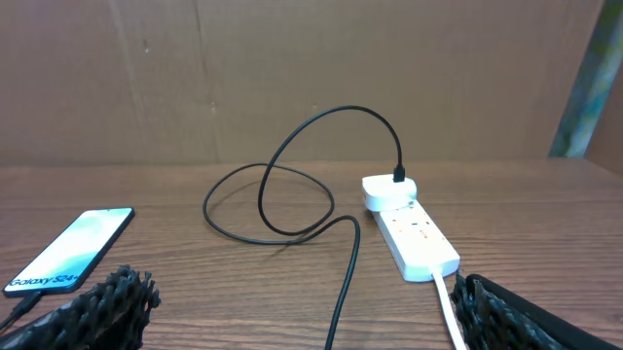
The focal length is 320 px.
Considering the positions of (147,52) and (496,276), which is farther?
(147,52)

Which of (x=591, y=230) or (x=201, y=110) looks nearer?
(x=591, y=230)

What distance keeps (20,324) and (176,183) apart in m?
0.296

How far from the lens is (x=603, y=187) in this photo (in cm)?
50.8

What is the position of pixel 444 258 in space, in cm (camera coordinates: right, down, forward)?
(14.4, 8.9, 33.3)

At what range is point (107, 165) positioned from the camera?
0.651m

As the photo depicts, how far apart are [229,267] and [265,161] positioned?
308mm

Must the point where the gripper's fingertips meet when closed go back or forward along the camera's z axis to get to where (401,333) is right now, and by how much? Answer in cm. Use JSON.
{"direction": "forward", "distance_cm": 18.6}

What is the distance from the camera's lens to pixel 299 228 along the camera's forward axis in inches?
16.91

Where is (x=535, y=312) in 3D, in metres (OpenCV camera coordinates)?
(0.050, 0.031, 0.069)

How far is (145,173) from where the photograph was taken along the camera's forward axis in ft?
1.996

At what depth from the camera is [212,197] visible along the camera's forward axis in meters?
0.512

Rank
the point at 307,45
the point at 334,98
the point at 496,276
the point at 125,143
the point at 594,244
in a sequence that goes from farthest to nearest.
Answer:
the point at 125,143
the point at 334,98
the point at 307,45
the point at 594,244
the point at 496,276

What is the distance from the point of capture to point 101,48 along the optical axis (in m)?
0.552

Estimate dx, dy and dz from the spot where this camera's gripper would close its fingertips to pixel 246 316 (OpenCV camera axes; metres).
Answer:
(-0.059, 0.103, 0.208)

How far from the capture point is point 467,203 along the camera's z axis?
47.4 cm

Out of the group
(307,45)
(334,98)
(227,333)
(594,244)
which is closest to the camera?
(227,333)

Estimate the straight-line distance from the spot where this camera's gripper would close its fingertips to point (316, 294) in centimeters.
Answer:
24.7

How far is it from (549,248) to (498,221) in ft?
0.216

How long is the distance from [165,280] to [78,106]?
45.3cm

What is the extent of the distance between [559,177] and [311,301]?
0.501 meters

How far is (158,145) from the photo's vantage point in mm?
631

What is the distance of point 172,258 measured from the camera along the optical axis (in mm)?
381

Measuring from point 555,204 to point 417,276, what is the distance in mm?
290

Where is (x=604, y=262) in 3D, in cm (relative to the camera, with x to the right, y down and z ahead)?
(33.4, 10.0, 35.3)

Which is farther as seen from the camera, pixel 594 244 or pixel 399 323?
pixel 594 244

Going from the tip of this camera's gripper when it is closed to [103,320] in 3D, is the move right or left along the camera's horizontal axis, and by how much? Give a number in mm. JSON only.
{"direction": "left", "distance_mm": 47}
